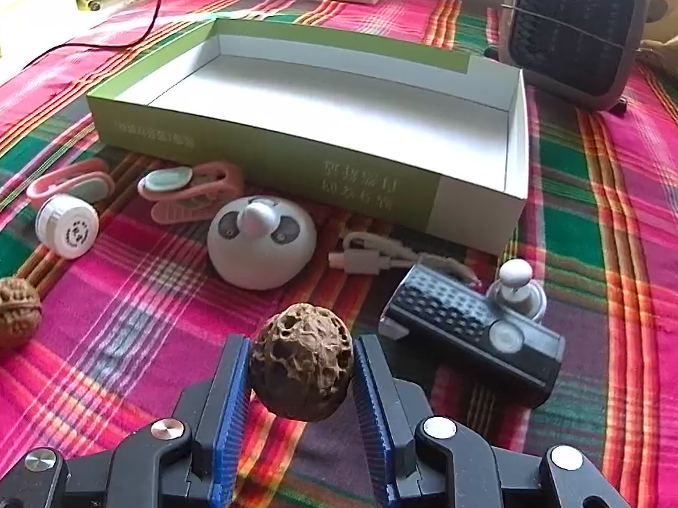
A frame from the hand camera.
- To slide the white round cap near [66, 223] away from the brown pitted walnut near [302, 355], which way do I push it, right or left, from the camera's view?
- left
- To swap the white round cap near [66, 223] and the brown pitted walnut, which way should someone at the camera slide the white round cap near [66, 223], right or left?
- right
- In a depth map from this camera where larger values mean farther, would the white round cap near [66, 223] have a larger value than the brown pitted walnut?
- yes
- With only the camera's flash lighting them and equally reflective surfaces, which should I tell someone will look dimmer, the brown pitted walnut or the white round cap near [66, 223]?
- the white round cap
